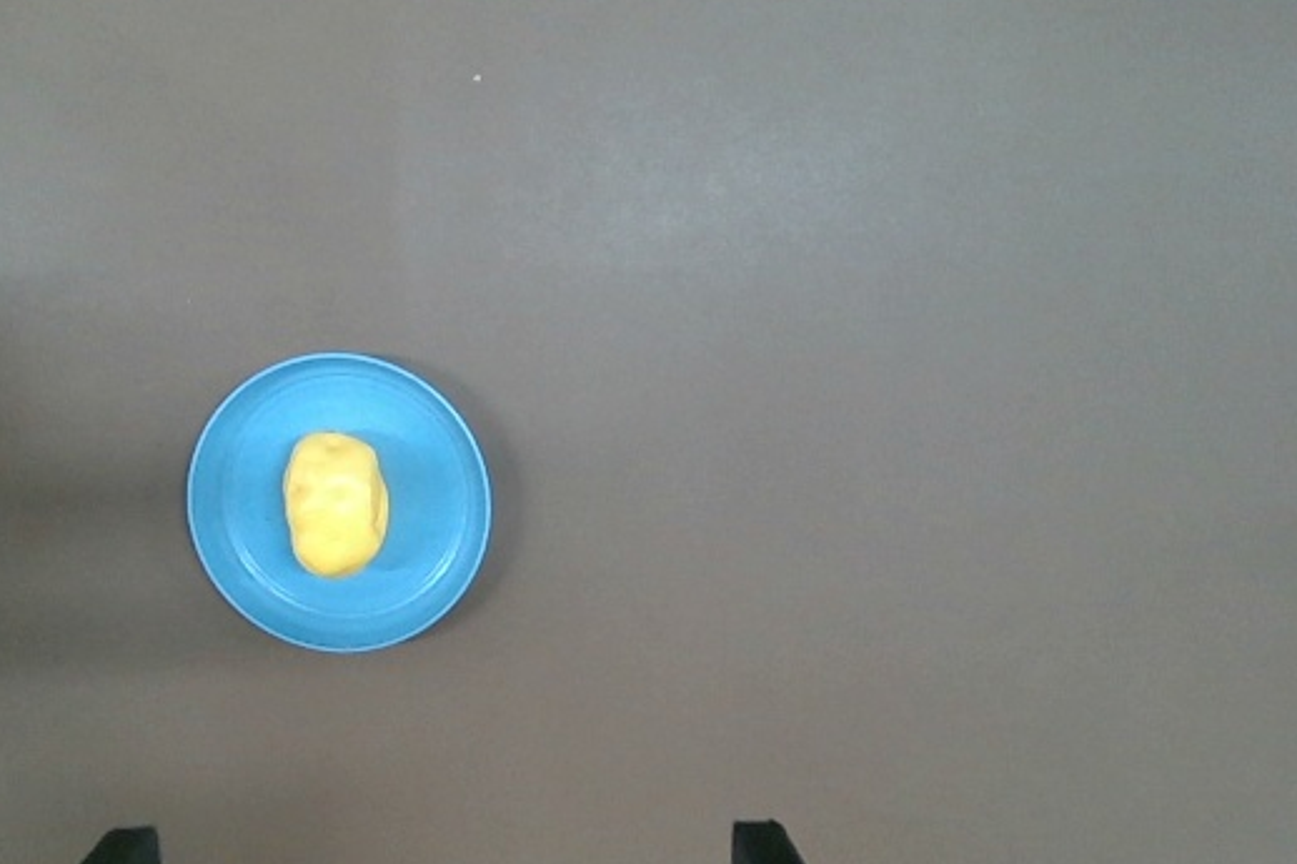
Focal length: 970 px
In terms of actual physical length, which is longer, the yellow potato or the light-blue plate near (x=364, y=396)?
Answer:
light-blue plate
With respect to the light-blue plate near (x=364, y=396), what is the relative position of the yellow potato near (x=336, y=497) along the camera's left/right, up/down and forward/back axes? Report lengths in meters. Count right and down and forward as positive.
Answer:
(-0.012, 0.064, -0.034)
